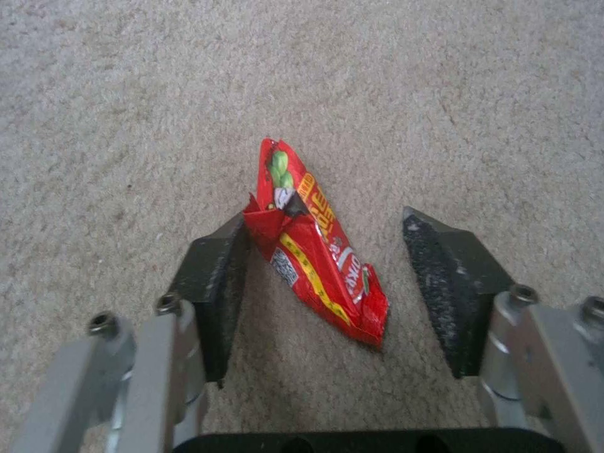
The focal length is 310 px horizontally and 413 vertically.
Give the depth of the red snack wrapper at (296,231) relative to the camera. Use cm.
12.1 centimetres.
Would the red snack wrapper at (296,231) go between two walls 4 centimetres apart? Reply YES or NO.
YES.
